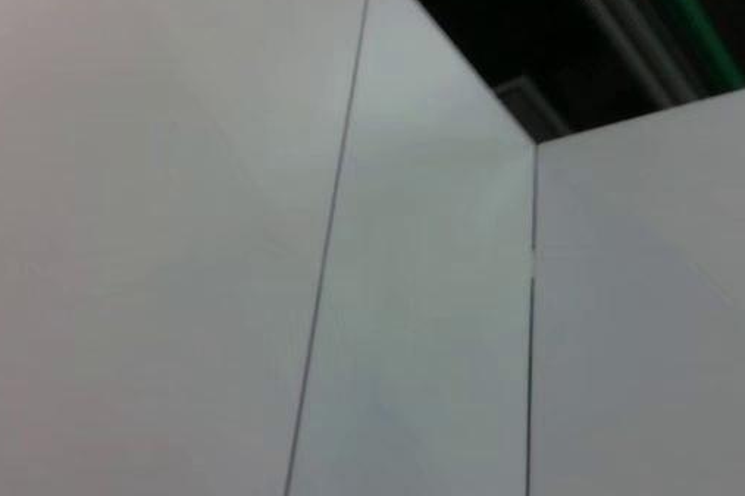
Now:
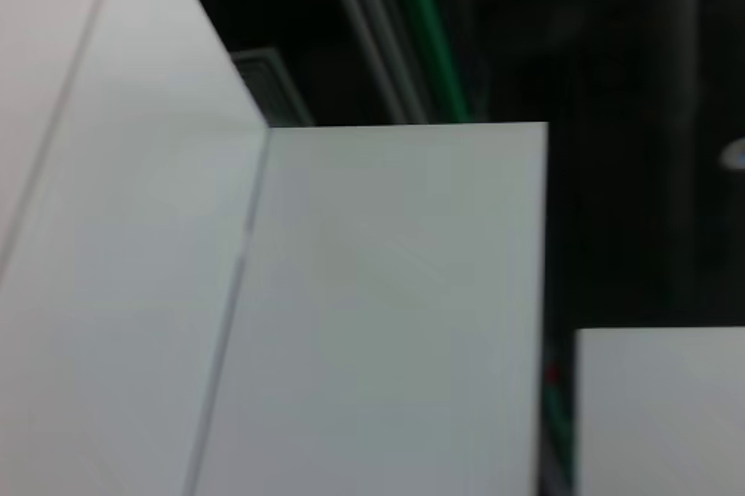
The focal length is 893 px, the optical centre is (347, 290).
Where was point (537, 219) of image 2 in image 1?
out of view
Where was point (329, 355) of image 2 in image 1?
[645, 359]
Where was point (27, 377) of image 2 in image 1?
[353, 416]
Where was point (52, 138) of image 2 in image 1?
[337, 193]
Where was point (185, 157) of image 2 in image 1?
[459, 188]
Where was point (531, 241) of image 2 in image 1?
out of view
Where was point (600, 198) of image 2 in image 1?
out of view
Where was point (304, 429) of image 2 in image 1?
[633, 439]
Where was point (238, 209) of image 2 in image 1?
[519, 229]
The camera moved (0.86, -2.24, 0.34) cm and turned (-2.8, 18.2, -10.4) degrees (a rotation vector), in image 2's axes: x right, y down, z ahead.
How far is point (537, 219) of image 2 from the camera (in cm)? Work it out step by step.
Same point in image 1: out of view, so can't triangulate
Estimated depth ~ 118.2 cm
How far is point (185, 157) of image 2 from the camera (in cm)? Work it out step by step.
Same point in image 1: (459, 188)
Lens distortion: small
Without the rotation = (459, 188) rotated by (2.8, -18.2, 10.4) degrees = (195, 139)
Shift in y = 139 - 157 = -18 px
Pixels from centre = 139 - 290 = -151 px
Depth = (focal length * move down - pixels from centre * move ahead) / shift = (893 * (-2.24) - (-151) * 0.34) / (-18) = (-2000.32 - (-51.34)) / (-18) = -1948.98 / (-18) = 108.3 cm
